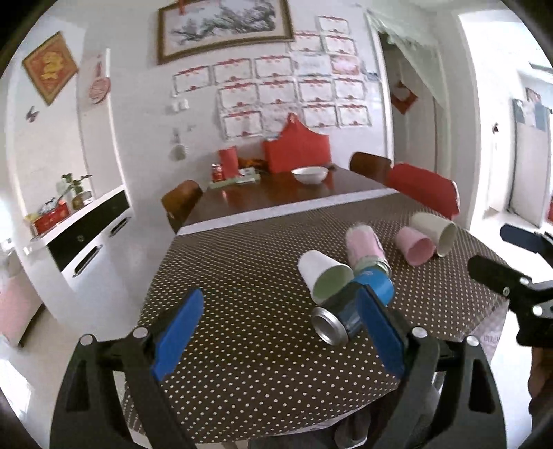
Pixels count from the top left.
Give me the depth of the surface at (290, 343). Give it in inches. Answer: Approximately 10.5 inches.
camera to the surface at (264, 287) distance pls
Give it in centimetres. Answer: That's 38.2 centimetres.
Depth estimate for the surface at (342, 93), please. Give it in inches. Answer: Somewhere near 49.9 inches.
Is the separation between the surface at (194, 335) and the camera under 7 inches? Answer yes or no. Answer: no
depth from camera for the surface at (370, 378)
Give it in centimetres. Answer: The camera is 19.4 centimetres from the surface at (370, 378).
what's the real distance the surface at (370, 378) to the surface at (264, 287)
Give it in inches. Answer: That's roughly 9.6 inches.
